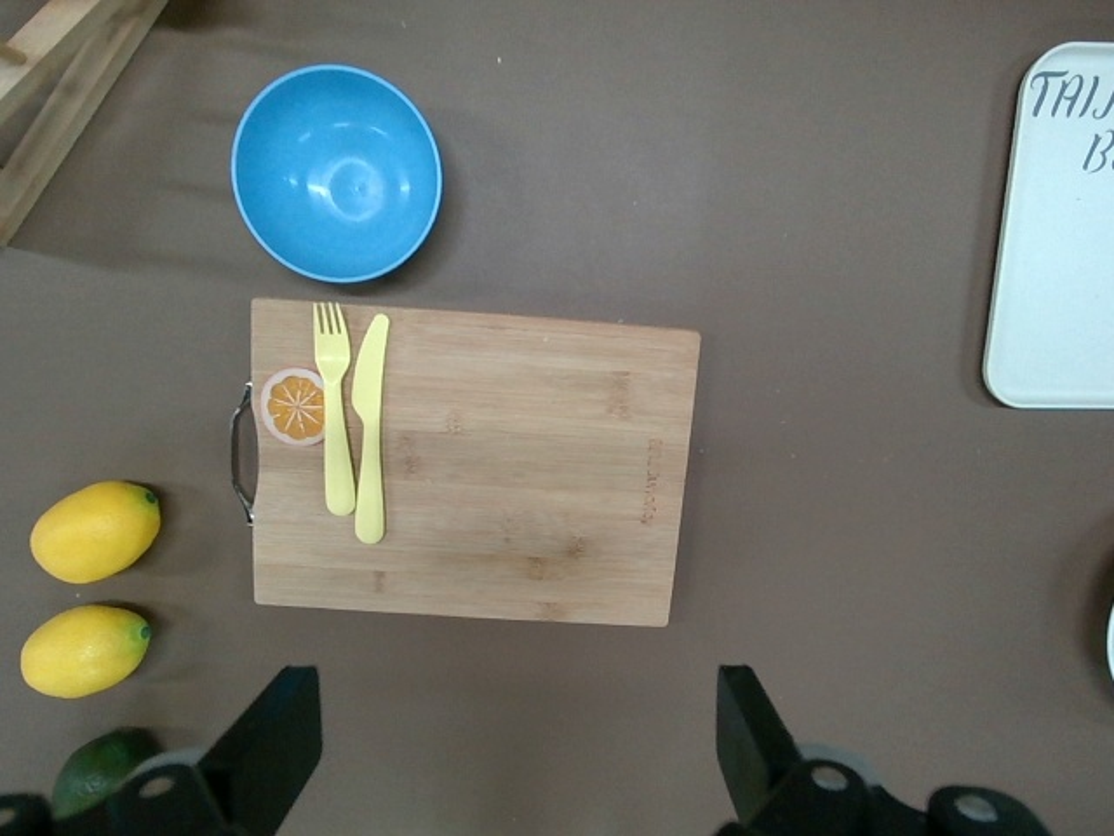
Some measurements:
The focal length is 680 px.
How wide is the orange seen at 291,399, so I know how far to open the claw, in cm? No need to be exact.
The breadth of the orange seen at 291,399 is about 4 cm.
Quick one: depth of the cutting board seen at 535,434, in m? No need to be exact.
The cutting board seen at 535,434 lies at roughly 0.51 m from the camera.
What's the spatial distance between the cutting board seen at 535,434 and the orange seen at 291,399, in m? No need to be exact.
The orange seen at 291,399 lies at a distance from the cutting board seen at 535,434 of about 0.18 m.
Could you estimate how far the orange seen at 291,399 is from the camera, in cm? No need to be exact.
From the viewpoint of this photo, the orange seen at 291,399 is 49 cm away.
